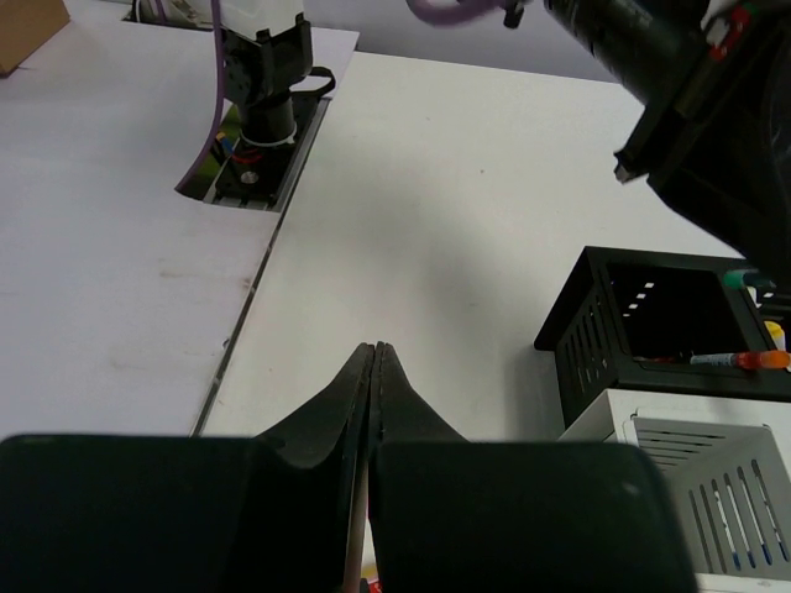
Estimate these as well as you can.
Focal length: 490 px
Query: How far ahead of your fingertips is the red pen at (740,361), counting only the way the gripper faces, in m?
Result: 0.070 meters.
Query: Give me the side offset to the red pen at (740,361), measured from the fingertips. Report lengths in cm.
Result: Right by 20.7 centimeters.
